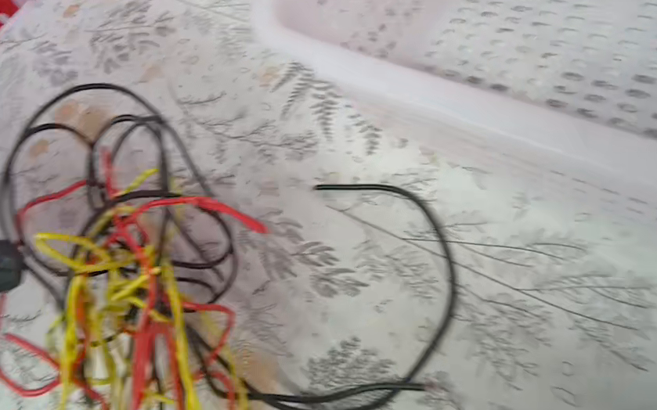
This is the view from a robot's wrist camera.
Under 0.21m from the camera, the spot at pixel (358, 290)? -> no
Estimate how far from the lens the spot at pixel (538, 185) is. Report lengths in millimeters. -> about 275mm
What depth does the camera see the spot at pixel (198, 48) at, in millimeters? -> about 433mm
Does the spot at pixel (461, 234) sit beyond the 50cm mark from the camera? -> no
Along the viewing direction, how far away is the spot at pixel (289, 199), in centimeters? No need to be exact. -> about 33cm
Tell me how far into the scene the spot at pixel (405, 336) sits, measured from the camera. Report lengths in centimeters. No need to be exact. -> about 28cm
